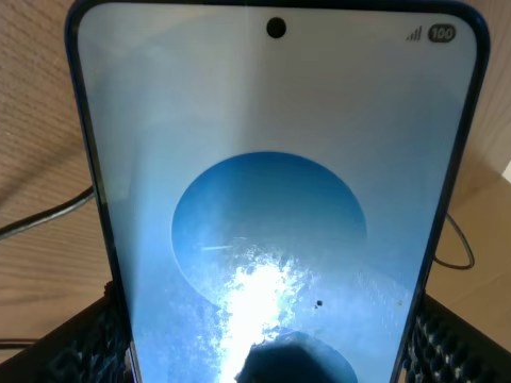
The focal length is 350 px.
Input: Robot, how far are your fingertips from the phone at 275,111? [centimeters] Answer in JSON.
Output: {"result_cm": 5.6}
